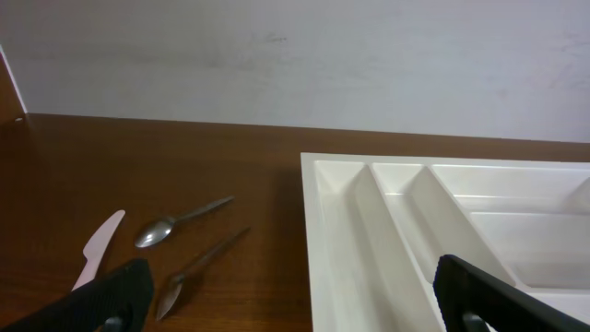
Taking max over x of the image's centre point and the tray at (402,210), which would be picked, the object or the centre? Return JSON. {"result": "the object"}
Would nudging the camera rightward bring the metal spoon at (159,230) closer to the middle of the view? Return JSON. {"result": "no"}
